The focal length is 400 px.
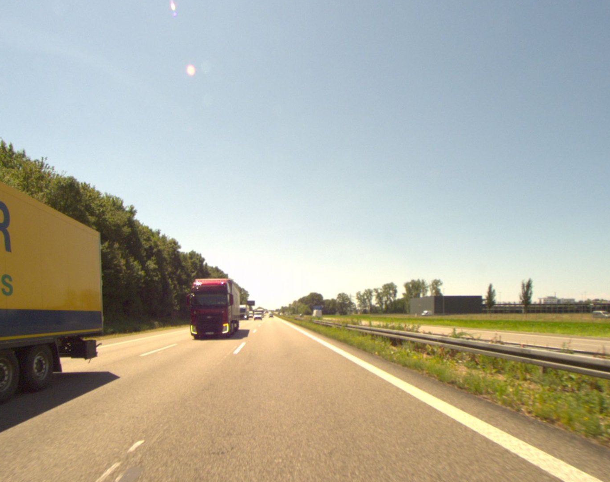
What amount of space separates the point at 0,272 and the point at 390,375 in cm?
866

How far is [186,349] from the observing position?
710 inches

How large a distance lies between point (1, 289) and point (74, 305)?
2.76 meters

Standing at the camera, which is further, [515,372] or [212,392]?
[515,372]

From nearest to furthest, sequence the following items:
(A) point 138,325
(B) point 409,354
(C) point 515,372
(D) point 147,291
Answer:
(C) point 515,372 < (B) point 409,354 < (A) point 138,325 < (D) point 147,291

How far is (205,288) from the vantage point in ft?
82.4

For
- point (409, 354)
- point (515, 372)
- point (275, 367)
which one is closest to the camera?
point (515, 372)

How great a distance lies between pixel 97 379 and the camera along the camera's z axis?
382 inches

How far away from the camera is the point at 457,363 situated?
37.1 ft

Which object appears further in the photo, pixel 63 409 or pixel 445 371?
pixel 445 371

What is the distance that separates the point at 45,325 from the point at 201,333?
55.8 ft

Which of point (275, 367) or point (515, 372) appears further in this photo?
point (275, 367)

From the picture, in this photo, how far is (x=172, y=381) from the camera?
9450 millimetres

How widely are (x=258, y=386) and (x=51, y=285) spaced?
5.08 m

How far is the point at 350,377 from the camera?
9.71 meters

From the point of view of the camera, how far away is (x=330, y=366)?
38.0 feet

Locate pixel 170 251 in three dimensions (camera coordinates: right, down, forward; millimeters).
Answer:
(-23307, 1859, 68002)

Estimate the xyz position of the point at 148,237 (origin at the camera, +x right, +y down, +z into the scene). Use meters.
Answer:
(-23.47, -0.50, 59.09)

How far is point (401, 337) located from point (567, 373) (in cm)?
884

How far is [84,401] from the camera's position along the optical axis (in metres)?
7.13

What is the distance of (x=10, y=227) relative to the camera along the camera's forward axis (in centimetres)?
710

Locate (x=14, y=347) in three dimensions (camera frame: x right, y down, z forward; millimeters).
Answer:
(-5356, 1912, 6688)

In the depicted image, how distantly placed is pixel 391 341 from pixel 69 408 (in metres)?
13.4
